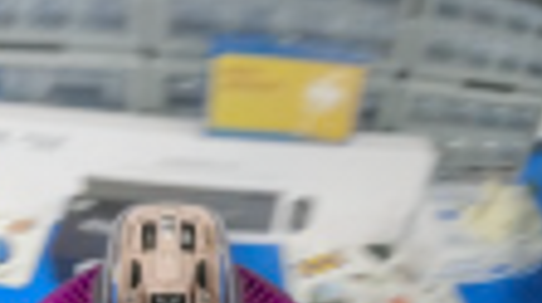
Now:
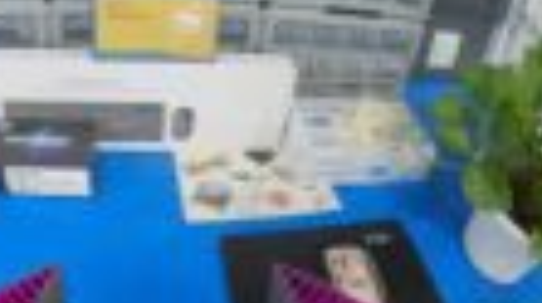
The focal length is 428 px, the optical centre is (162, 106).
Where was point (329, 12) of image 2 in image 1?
[467, 86]
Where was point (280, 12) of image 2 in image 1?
[419, 85]
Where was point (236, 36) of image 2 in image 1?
[366, 112]
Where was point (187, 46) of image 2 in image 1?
[320, 126]
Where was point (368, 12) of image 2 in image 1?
[503, 85]
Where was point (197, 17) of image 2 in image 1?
[335, 91]
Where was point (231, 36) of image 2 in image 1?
[362, 112]
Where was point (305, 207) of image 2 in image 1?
out of view
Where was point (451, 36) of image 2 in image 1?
out of view
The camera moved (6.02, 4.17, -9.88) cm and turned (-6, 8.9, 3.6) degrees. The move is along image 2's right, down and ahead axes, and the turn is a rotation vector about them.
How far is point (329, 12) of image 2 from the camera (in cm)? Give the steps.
In image 1: (467, 86)
Lens distortion: too large to triangulate
Estimated depth ≈ 57.5 cm
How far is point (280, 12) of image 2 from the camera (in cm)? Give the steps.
In image 1: (419, 85)
Lens distortion: too large to triangulate
Estimated depth ≈ 57.2 cm
